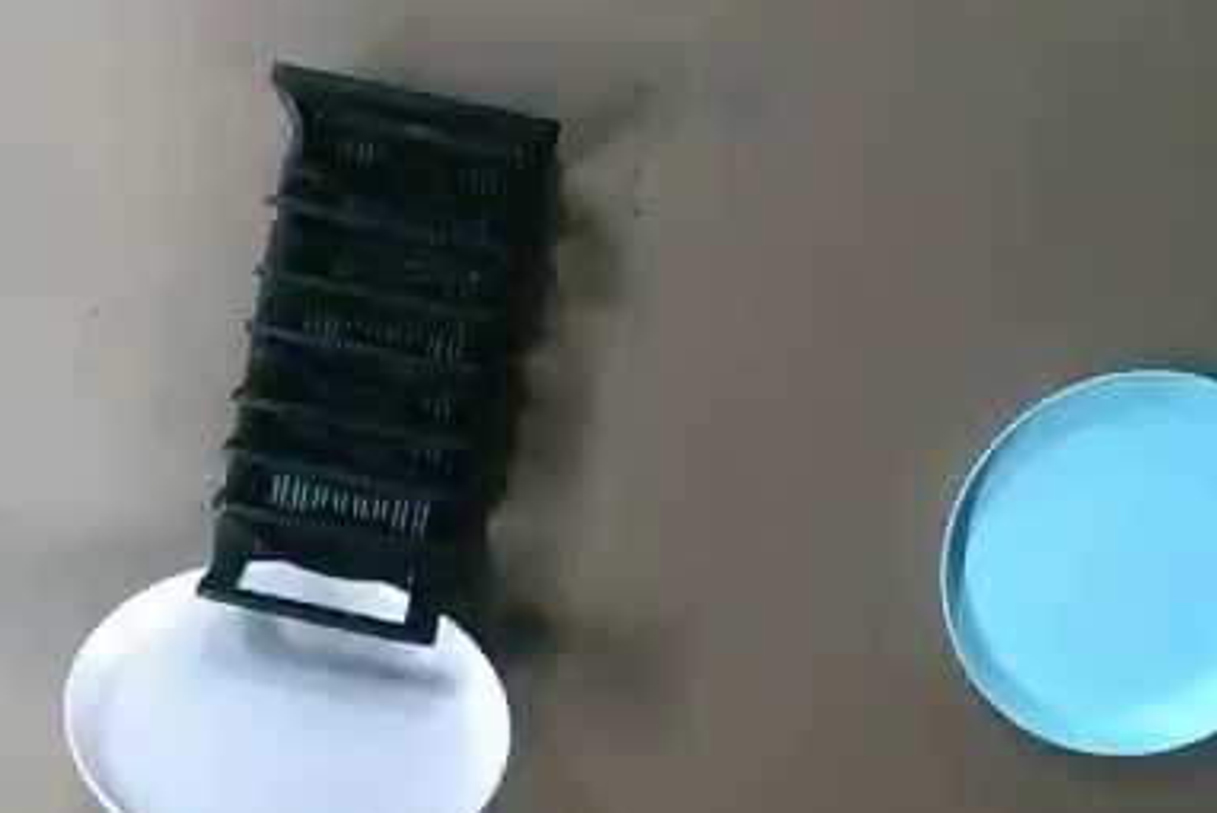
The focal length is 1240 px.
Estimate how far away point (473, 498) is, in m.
0.587
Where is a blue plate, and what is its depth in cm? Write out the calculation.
Position in the image: (1138, 540)
Opposite edges: (1137, 371), (1137, 754)
Apparent span = 754 - 371 = 383 px
True span ≈ 18.5 cm
Depth = focal length * true span / apparent span = 1240 * 18.5 / 383 = 59.9 cm
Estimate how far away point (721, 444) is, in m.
0.591
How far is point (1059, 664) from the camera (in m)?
0.599
